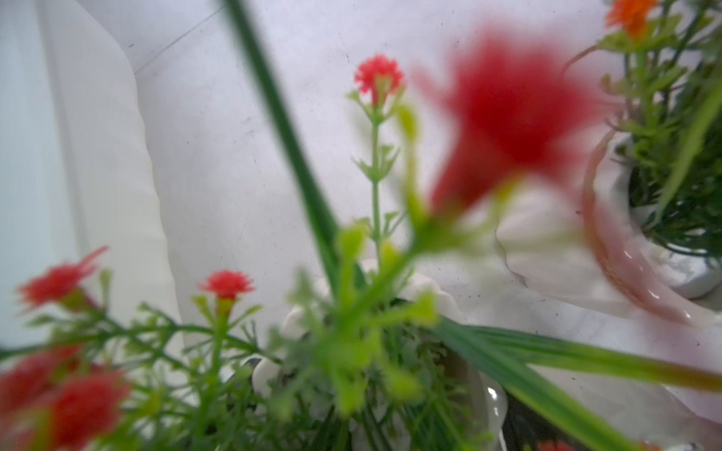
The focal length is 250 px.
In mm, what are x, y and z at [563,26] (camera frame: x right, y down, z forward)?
(135, -134, 181)

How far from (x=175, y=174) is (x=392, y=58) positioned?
0.151 m

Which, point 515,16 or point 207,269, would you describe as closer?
point 207,269

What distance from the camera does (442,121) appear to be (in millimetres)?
167

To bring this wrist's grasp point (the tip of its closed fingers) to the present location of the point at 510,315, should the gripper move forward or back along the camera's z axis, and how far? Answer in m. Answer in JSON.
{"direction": "forward", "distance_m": 0.068}

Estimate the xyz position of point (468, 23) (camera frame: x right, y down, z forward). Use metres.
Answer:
(0.065, -0.131, 0.174)

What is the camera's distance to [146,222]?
14.7 centimetres

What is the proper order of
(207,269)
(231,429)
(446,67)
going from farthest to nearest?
(446,67)
(207,269)
(231,429)

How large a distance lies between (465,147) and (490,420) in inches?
5.48

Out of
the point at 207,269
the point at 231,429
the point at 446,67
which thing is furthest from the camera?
the point at 446,67

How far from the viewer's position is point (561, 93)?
0.577 ft

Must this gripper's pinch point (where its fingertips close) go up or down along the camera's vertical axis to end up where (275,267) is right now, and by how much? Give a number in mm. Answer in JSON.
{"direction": "up", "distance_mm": 27}

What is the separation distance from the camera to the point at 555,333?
0.166 meters

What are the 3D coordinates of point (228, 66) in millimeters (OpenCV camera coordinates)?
(-91, -94, 158)

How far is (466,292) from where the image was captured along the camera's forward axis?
162mm

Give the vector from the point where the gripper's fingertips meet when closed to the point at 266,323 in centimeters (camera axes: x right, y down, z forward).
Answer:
(-6.4, 0.3, 5.5)

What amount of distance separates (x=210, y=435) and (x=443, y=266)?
133mm

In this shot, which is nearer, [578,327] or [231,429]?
[231,429]

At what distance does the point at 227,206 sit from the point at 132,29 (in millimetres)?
116

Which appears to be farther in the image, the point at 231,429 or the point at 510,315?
the point at 510,315

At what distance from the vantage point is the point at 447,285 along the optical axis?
0.529 ft

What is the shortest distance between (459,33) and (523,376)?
192 mm

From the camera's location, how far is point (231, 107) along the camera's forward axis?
156mm

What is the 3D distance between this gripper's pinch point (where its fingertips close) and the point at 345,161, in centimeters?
11.2

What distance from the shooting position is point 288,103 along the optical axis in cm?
16.0

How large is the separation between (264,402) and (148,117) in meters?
0.166

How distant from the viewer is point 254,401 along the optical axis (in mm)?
81
